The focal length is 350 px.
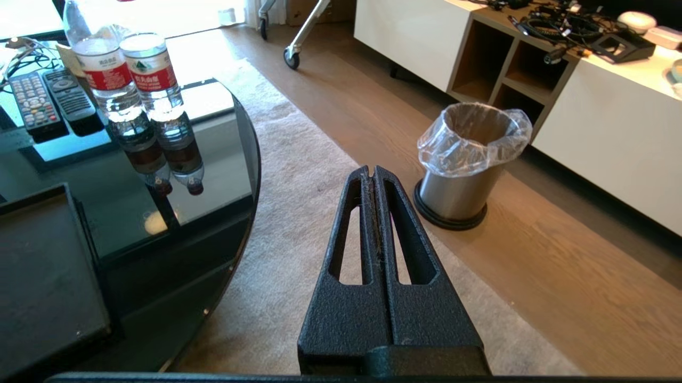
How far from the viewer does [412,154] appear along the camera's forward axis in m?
1.280

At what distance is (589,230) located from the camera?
105.7 cm

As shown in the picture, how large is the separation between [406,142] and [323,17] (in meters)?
1.219

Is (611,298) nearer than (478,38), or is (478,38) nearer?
(611,298)

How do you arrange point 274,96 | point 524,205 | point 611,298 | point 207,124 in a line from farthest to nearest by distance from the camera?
point 274,96, point 524,205, point 611,298, point 207,124

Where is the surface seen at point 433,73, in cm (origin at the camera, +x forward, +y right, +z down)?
(138.2, 37.0, -49.9)

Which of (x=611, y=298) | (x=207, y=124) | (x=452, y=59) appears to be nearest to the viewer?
(x=207, y=124)

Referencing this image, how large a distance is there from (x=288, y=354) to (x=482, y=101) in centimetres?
108.2

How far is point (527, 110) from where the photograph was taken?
1.246 meters

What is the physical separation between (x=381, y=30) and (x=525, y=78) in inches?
27.20

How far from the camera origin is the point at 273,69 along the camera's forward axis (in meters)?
1.666

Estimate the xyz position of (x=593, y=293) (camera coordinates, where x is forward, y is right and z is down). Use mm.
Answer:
(916, 671, 253)

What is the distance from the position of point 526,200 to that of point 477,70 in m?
0.546

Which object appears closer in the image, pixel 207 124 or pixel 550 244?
pixel 207 124

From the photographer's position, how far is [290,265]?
0.926m

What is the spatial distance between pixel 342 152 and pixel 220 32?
1223 mm

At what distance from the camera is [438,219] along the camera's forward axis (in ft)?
3.400

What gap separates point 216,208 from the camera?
457 mm

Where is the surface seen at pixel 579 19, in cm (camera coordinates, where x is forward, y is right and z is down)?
(103.1, 71.5, -53.7)

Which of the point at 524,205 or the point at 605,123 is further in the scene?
the point at 524,205

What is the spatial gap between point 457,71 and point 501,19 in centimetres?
22.8

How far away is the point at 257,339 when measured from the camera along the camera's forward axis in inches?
31.07

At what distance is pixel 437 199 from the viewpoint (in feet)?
3.337
